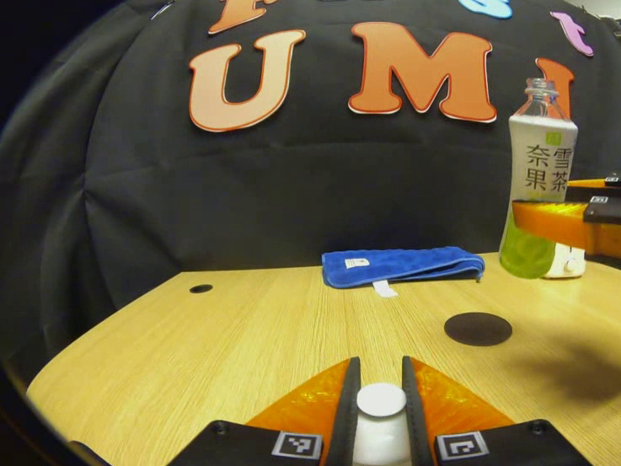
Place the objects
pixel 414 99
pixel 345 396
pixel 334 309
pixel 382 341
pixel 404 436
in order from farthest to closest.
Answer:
1. pixel 414 99
2. pixel 334 309
3. pixel 382 341
4. pixel 345 396
5. pixel 404 436

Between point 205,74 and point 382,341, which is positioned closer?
point 382,341

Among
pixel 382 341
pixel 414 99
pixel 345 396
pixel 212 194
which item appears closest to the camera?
pixel 345 396

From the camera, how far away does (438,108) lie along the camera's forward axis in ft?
1.703

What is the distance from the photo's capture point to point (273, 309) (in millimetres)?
471

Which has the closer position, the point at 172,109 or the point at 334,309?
the point at 334,309

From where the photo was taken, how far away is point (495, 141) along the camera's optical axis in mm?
509

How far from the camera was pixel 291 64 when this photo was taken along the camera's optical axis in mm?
556

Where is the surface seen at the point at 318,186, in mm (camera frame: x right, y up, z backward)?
(15, 125, -633)

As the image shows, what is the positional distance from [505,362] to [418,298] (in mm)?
233

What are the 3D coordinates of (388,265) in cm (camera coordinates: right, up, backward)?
(16.7, -8.1, -56.3)

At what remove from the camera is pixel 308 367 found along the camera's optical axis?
0.284 meters

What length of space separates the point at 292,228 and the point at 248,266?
0.581 ft

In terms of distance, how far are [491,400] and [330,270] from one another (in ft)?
1.522

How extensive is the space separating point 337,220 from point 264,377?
18.03 inches

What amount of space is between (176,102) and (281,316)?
0.669 meters

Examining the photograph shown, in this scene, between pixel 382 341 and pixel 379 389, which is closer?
pixel 379 389

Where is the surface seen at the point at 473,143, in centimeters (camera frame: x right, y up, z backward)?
(37.3, 25.5, -52.5)

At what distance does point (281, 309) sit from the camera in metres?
0.471

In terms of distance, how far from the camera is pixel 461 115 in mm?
505

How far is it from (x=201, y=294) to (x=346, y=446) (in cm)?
57.0

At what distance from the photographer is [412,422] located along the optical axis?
0.072m

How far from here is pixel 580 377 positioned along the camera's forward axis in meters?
0.131
